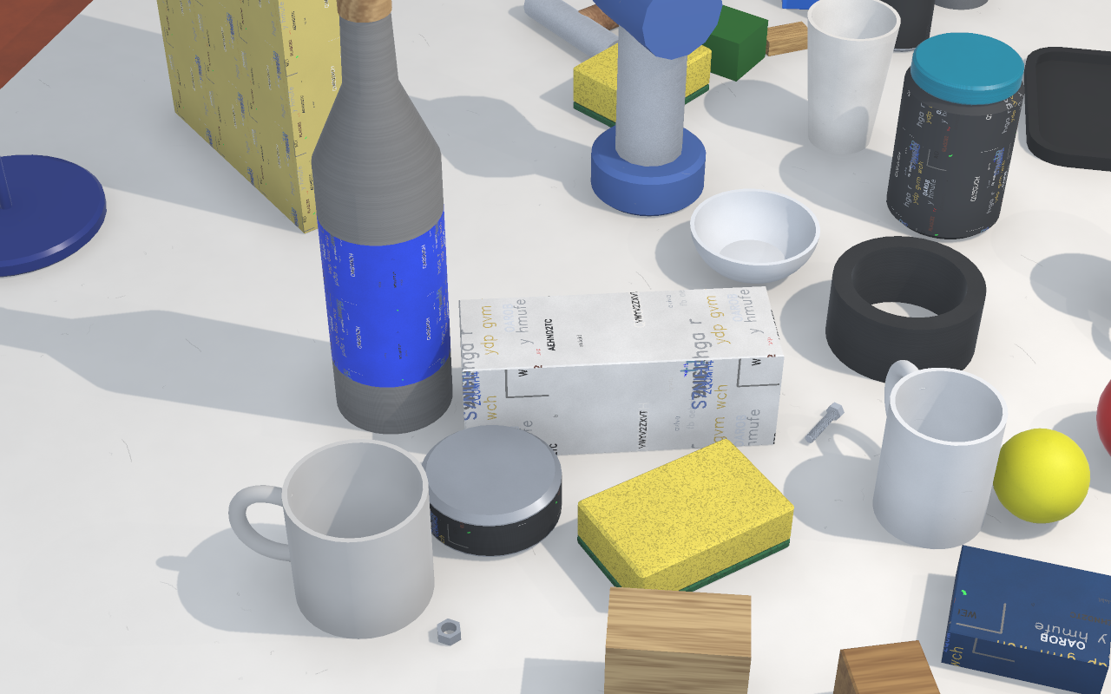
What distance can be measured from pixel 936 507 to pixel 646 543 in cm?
17.2

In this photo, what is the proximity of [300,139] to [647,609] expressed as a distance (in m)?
0.476

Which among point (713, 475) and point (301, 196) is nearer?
point (713, 475)

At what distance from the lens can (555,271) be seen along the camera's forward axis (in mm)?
1247

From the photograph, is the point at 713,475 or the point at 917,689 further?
the point at 713,475

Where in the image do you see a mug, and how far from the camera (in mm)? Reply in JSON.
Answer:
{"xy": [932, 472], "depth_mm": 1004}

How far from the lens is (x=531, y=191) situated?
4.341 feet

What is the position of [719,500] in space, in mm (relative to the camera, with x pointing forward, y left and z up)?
(1024, -96, -90)

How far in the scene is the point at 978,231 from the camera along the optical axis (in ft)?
4.169

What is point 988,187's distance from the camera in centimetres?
124.7

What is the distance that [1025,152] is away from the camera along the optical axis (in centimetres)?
136.4

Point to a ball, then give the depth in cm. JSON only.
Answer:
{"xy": [1041, 475], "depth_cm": 102.2}

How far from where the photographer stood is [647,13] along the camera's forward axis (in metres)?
1.182

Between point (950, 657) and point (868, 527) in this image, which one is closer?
point (950, 657)

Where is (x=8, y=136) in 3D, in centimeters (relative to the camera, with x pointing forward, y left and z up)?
(137.9, 43.0, 16.6)

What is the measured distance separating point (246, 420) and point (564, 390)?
21.4cm

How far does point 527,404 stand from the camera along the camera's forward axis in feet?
3.520

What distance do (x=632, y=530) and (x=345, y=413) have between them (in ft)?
0.736

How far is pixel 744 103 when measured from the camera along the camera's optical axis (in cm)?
141.7
